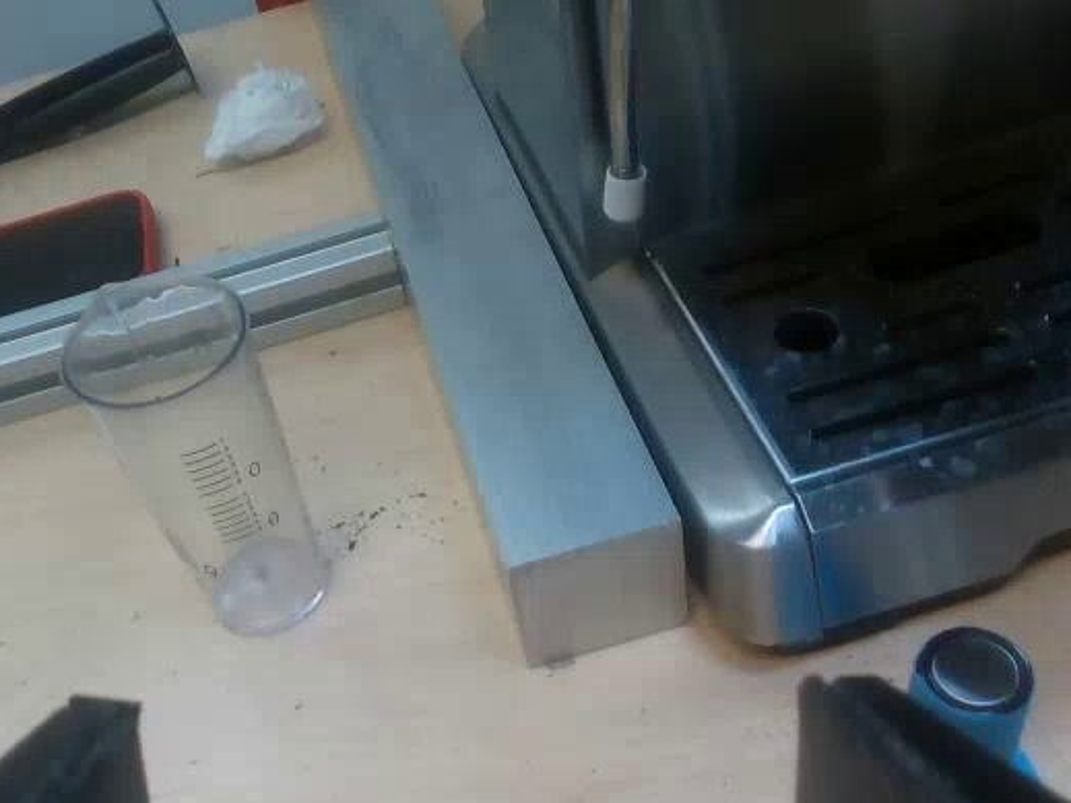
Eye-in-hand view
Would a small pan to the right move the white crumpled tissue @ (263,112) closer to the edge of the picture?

yes

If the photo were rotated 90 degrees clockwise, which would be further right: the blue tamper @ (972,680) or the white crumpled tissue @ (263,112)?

the white crumpled tissue

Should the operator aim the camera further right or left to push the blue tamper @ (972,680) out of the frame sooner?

left

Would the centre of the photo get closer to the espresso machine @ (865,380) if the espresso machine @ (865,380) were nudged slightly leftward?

yes

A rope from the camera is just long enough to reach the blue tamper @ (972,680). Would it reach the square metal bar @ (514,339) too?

no

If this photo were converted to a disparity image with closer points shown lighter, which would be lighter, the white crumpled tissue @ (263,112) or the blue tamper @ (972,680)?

the blue tamper

